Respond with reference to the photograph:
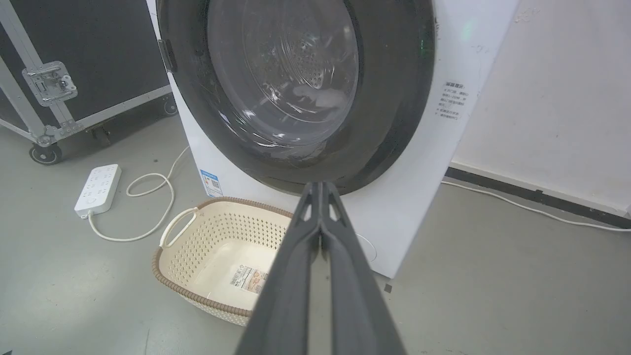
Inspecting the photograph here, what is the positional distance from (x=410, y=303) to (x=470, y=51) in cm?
54.2

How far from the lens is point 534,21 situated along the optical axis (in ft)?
1.94

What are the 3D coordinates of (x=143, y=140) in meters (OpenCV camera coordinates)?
(-0.788, -0.163, 1.120)

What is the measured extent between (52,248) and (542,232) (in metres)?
1.47

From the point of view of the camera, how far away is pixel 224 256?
648 mm

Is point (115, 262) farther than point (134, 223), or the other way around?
point (134, 223)

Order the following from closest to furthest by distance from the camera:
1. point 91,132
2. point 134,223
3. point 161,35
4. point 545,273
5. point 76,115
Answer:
1. point 161,35
2. point 545,273
3. point 134,223
4. point 76,115
5. point 91,132

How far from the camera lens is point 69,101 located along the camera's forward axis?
0.84 meters

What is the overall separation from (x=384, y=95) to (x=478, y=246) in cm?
63.5

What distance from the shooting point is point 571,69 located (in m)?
0.60

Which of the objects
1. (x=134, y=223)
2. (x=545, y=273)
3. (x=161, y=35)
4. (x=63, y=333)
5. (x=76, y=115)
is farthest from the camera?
(x=76, y=115)

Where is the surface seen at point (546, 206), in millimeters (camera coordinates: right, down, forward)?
(823, 108, 810)

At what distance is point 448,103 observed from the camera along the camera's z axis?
31.2 cm

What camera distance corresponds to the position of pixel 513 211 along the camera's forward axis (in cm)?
80.2

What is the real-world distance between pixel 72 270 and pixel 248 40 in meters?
0.73

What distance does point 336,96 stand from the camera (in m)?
0.40

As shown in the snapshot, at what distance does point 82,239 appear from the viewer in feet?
2.24

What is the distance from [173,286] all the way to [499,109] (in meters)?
0.98

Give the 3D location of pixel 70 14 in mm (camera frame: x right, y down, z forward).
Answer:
(-812, -545, 760)

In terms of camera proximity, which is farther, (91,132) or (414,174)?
(91,132)

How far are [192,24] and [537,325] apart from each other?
0.96 m

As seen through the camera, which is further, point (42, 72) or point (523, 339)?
point (42, 72)

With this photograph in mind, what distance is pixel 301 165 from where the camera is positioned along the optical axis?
444 millimetres
